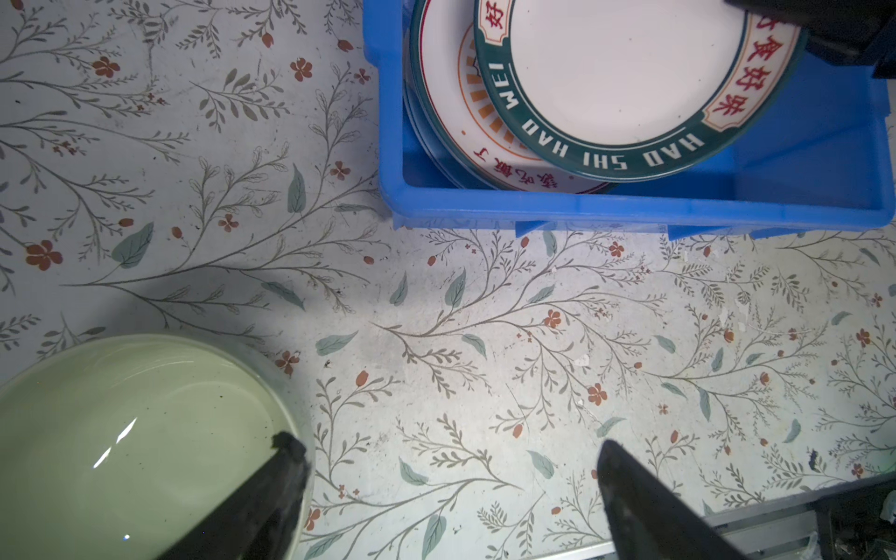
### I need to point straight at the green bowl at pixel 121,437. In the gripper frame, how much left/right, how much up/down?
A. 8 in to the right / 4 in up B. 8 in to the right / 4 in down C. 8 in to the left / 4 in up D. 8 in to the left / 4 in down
D. 8 in to the left / 4 in down

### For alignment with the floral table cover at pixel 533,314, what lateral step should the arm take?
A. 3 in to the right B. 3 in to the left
A. 3 in to the right

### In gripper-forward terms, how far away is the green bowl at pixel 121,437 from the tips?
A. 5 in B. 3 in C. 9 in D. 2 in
B. 3 in

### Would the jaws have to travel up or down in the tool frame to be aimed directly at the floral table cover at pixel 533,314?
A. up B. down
B. down

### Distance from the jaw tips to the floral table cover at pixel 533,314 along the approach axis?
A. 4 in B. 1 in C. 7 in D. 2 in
C. 7 in

